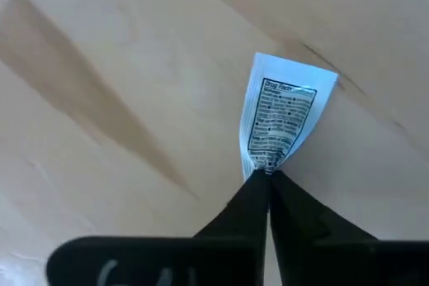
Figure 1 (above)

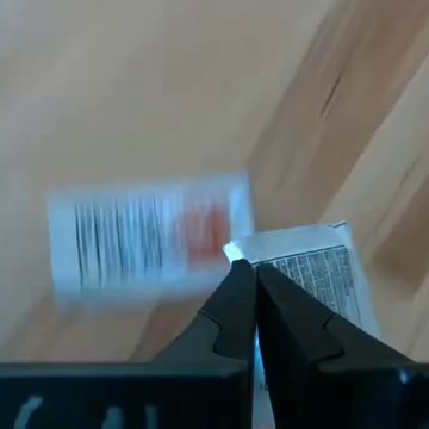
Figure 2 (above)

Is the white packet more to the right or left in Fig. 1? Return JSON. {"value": "right"}
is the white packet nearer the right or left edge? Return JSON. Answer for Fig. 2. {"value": "left"}
